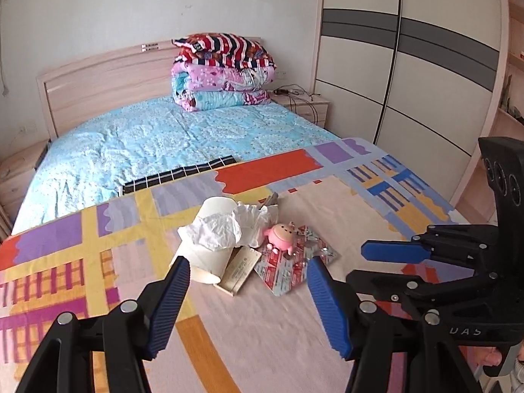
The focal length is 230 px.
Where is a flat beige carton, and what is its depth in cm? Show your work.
Pixel: (242, 266)
Opposite edges: (223, 292), (253, 248)
Size in pixels = sqrt((253 - 223)^2 + (292 - 248)^2) = 53 px
Actual size ≈ 5.5 cm
Depth = focal length * actual size / size in pixels = 230 * 5.5 / 53 = 23.9 cm
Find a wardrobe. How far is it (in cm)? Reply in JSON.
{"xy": [413, 68], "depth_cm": 116.7}
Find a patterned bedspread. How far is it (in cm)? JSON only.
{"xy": [242, 361], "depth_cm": 16.8}
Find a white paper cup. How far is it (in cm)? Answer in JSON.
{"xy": [204, 260], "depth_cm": 21.1}
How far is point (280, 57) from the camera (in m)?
1.79
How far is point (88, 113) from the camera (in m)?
1.32
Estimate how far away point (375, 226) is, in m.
0.29
